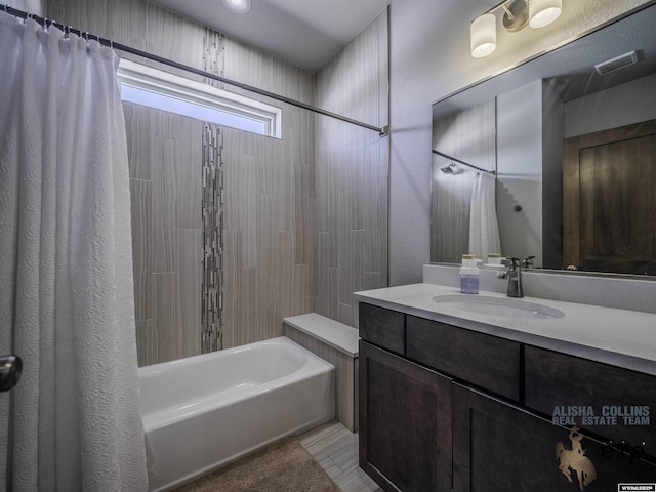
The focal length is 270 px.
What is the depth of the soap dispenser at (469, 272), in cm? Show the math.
Opposite edges: (469, 254), (469, 294)
Physical size ≈ 18.7 cm
Apparent size = 294 − 254 = 40 px
Distance from the camera = focal length × physical size ÷ apparent size = 270 × 18.7 ÷ 40 = 126.2 cm
